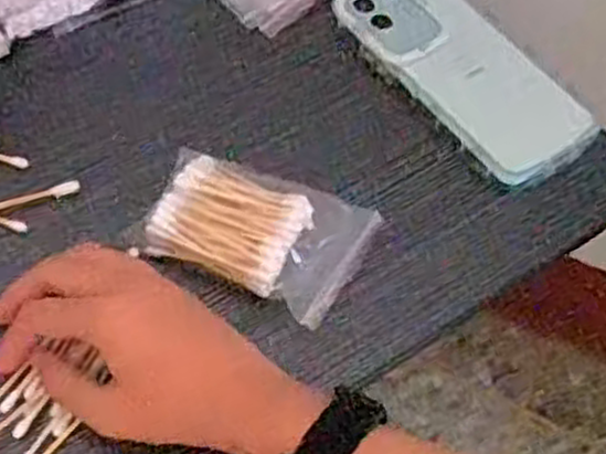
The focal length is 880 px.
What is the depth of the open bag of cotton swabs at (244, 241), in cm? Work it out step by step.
Edges: (164, 188), (352, 275)
True size ≈ 10.7 cm
Size in pixels = √((352 - 164)² + (275 - 188)²) = 207 px
Distance = focal length · true size / size in pixels = 880 · 10.7 / 207 = 45.5 cm
